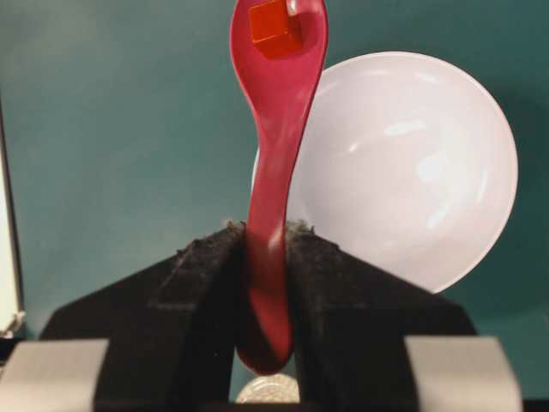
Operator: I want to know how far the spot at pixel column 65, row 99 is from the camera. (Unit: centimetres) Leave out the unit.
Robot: 52.3
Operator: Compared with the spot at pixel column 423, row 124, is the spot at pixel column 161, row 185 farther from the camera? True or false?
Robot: True.
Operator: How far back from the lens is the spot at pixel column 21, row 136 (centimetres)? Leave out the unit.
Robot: 53.3
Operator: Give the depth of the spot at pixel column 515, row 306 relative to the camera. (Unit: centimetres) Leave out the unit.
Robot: 33.1
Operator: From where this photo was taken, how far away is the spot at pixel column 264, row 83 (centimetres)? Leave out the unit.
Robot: 16.7
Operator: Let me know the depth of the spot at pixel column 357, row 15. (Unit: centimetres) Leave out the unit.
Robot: 42.3
